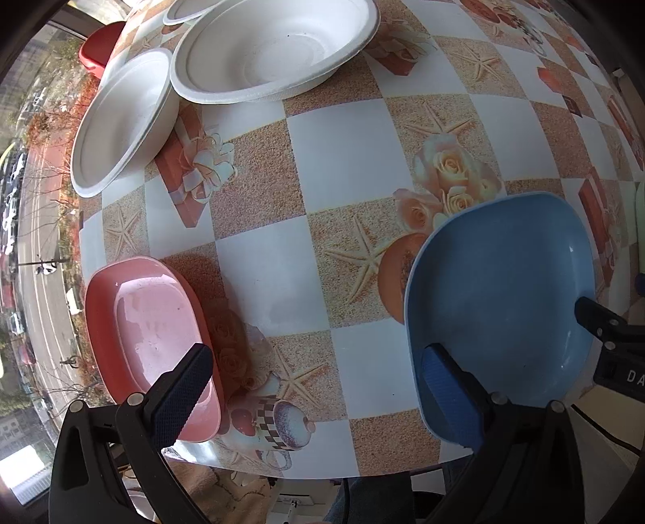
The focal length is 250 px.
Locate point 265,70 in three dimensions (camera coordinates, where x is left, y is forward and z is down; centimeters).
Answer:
(3.4, 11.9, -13.5)

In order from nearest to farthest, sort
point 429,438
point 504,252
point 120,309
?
point 504,252 < point 429,438 < point 120,309

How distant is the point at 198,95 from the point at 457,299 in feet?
0.56

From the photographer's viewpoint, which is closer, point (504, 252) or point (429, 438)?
point (504, 252)

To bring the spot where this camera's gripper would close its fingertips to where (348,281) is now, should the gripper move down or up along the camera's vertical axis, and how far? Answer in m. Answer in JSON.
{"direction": "up", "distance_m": 0.031}

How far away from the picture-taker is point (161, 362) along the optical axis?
15.2 centimetres

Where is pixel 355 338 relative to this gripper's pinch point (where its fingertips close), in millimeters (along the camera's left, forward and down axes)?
(-21, -1, -1)

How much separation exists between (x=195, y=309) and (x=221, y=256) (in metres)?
0.04

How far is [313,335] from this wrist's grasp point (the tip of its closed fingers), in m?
0.004

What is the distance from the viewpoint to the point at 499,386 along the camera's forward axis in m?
0.11

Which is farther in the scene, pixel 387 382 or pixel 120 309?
pixel 120 309

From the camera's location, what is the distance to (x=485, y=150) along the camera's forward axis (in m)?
0.11

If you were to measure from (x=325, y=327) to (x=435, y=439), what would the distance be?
112mm

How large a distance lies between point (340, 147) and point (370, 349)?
11.2 centimetres

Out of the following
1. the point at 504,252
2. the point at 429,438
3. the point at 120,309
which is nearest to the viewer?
the point at 504,252

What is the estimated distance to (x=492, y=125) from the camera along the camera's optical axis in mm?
106

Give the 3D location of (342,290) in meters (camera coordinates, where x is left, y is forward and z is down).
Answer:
(-0.013, 0.128, 0.008)

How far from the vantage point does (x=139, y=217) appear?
0.15m

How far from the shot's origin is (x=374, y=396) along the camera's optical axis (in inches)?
5.13

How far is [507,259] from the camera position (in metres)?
0.10

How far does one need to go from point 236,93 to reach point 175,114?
0.230 feet

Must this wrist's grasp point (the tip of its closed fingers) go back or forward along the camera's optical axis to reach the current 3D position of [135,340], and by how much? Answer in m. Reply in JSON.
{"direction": "forward", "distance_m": 0.024}

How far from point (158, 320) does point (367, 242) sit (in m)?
0.15

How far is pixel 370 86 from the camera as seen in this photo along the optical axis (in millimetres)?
116

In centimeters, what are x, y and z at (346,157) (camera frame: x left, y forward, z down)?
(-1.6, 12.3, -6.4)

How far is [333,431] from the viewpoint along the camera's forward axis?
5.42 inches

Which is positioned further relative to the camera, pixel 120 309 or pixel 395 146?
pixel 120 309
